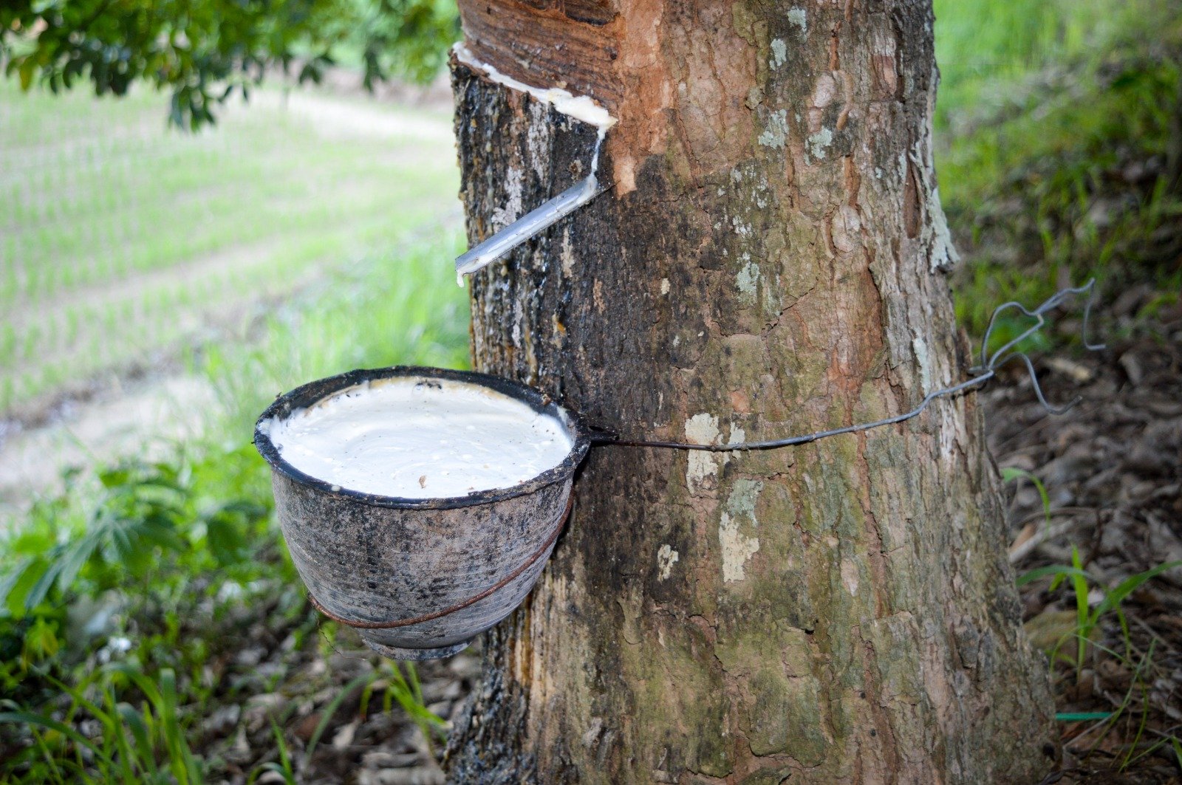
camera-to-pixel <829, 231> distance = 22.0in
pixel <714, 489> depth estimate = 22.9in
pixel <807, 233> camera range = 22.0in
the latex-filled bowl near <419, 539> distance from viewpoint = 20.5in
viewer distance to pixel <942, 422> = 23.6in
